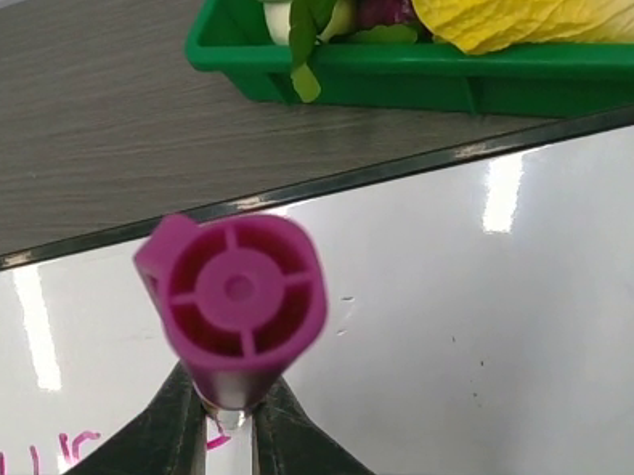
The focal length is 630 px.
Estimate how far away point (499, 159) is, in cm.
17.4
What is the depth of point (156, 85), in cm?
50.0
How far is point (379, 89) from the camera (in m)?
0.352
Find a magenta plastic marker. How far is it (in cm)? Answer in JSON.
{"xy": [233, 284], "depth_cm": 6.1}
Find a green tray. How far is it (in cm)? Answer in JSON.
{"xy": [551, 81], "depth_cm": 28.6}
